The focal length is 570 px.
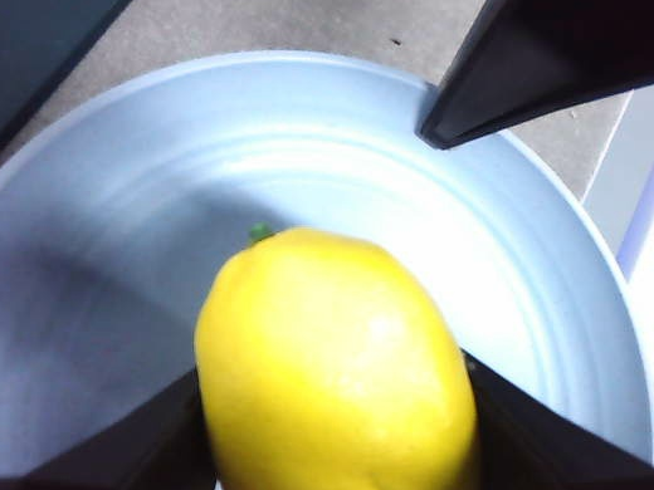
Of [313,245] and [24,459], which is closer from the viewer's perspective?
[313,245]

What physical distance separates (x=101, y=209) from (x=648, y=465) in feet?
0.559

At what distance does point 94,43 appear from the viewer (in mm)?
286

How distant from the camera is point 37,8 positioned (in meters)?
0.284

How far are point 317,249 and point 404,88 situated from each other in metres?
0.112

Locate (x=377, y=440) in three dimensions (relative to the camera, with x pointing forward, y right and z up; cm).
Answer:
(8.7, 0.8, -3.0)

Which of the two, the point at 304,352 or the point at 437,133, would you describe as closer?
the point at 304,352

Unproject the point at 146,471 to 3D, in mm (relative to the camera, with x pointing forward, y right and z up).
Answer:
(84, -26, -33)

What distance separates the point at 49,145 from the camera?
0.176 m

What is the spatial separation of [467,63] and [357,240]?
0.065 m

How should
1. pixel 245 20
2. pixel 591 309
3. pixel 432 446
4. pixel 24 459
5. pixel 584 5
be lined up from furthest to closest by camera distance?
pixel 245 20 → pixel 591 309 → pixel 24 459 → pixel 584 5 → pixel 432 446

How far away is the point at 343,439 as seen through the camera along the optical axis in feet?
0.285

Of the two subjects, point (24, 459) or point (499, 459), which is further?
point (24, 459)

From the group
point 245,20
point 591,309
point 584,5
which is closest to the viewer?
point 584,5

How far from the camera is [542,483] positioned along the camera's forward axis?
8.4cm

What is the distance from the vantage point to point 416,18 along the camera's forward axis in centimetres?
31.9

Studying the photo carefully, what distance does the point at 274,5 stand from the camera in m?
0.308

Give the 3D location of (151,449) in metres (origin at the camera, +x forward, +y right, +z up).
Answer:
(0.087, -0.026, -0.031)

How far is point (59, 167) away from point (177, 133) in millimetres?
40

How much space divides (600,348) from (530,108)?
95mm

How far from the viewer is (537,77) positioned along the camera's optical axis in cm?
13.5

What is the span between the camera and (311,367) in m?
0.089

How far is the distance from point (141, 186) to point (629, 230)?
0.815 feet
